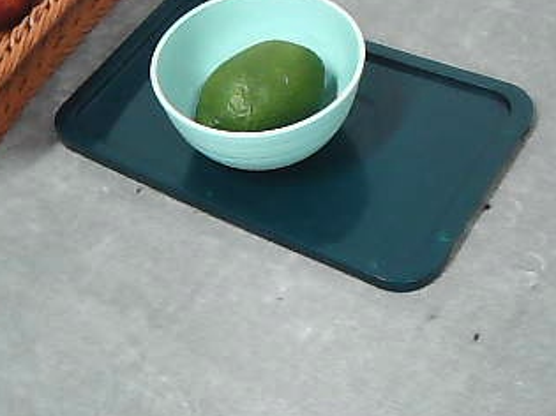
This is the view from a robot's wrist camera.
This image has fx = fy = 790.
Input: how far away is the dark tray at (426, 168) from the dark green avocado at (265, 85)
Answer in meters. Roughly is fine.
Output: roughly 0.10 m
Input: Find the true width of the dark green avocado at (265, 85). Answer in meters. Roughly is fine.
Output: 0.07 m or so.
